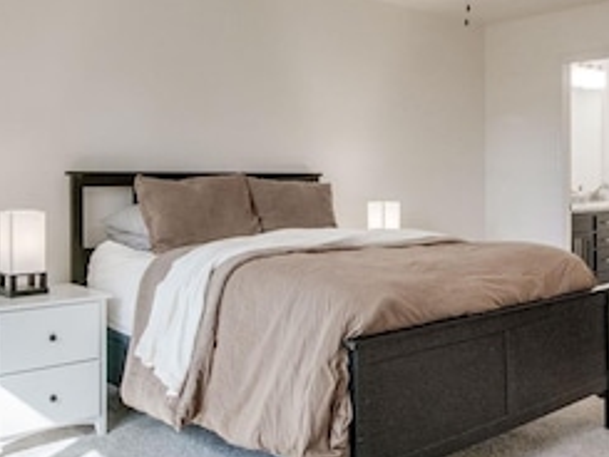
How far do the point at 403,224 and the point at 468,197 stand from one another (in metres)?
0.78

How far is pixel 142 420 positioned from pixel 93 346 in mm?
475

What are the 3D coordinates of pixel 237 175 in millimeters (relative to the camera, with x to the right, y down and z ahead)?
(-376, -319, 4426)

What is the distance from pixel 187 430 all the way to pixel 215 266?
2.95ft

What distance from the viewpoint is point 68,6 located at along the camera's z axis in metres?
3.97

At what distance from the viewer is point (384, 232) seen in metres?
3.88

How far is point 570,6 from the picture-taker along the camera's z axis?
17.5 ft

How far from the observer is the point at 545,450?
10.1ft

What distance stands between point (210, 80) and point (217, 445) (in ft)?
7.22

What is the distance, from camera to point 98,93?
4.10 m

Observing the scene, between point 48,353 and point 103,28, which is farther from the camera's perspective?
point 103,28

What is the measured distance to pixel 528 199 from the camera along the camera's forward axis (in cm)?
589

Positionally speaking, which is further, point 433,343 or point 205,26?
point 205,26

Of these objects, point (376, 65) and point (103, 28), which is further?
point (376, 65)

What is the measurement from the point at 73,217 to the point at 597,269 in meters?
4.30

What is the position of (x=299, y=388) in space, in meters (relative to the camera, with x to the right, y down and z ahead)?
(-0.01, 0.53, 2.49)

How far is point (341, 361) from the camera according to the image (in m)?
2.41

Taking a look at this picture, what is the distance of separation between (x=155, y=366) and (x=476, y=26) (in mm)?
4116

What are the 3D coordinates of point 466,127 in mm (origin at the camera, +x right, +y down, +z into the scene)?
(1353, -837, 6017)

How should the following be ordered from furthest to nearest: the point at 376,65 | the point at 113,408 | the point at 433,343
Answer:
the point at 376,65, the point at 113,408, the point at 433,343

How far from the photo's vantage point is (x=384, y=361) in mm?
2432

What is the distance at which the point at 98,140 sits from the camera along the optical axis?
4.11m

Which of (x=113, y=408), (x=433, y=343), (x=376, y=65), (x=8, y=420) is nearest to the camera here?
(x=433, y=343)
